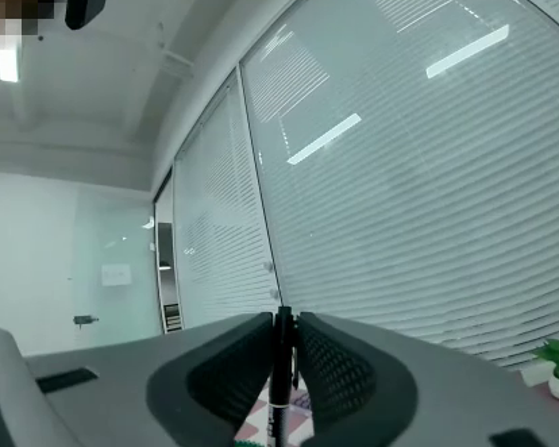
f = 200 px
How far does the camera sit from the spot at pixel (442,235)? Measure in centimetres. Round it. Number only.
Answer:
37
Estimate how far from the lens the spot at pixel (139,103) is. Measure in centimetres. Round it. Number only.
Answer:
190
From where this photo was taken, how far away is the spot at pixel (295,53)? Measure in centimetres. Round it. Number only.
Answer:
72
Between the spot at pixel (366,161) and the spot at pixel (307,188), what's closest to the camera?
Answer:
spot at pixel (366,161)
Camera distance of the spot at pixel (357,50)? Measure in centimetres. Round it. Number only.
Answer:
51
